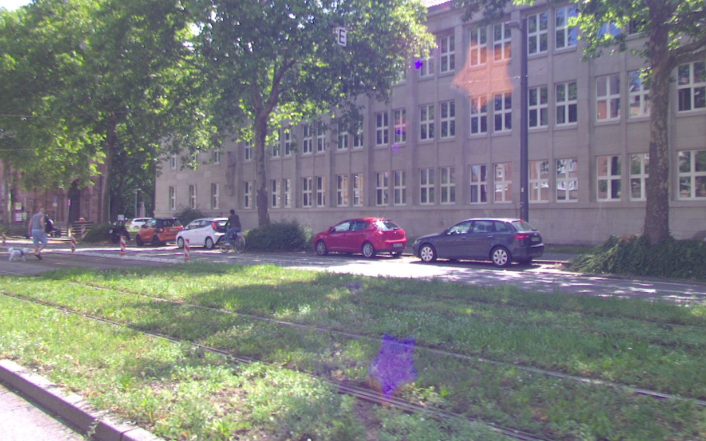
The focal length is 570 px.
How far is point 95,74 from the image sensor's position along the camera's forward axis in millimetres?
24995

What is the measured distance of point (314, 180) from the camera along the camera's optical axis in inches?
1485

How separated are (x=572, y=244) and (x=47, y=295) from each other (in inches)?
844

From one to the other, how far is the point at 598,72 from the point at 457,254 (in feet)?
42.7

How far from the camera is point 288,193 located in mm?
42797

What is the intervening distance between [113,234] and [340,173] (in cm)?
1414

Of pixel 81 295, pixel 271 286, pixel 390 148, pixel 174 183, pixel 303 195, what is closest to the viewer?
pixel 81 295

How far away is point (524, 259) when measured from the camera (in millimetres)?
16296

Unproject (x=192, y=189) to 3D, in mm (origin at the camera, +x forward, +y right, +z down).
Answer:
(48078, -13306, -2550)

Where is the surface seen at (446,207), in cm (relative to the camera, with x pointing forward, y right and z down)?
(2992, 497, -68)

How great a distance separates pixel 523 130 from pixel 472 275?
31.0 feet

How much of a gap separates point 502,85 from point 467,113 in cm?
233

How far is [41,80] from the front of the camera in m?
30.9

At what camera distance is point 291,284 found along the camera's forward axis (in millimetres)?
11402

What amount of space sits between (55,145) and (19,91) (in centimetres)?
2101

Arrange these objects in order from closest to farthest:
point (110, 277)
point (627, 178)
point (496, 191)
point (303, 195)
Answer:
point (110, 277)
point (627, 178)
point (496, 191)
point (303, 195)

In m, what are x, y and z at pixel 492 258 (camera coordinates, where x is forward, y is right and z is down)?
(16.79, 4.12, 1.10)

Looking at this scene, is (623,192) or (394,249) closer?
(394,249)

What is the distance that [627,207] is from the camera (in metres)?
23.7

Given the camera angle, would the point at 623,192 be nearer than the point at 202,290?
No

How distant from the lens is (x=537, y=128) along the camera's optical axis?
27.0 metres

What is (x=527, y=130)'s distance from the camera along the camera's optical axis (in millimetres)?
27237

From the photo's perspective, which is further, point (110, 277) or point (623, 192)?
point (623, 192)
